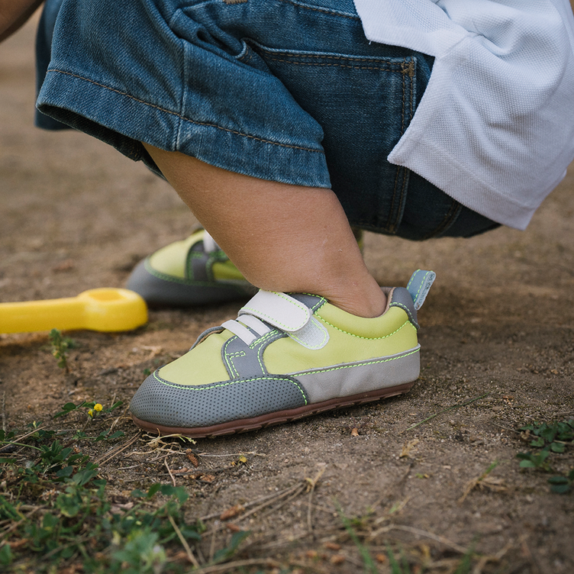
Could you tell me how long the perforated gray toe cap at 214,401 is in the real world? Give it in mm. No need to be exact. Just the number.
88

In the real world, how wide is the green and gray sneaker at 285,364? Give it in mm. No need to be exact. Just the number.
67

The perforated gray toe cap at 214,401 is how far from the camera? Give it in mm. No need to be exact. Just the number.
424

I'm curious how long the rubber outsole at 275,416 is. Give it in mm. No need to be exact. Just the number.
138

What is the maximum extent of the green and gray sneaker at 285,364? Give it in mm. No need to be exact. Just the number.
152

Find the depth of the rubber outsole at 275,416. Give it in mm. No need to be exact. Just the number.
433

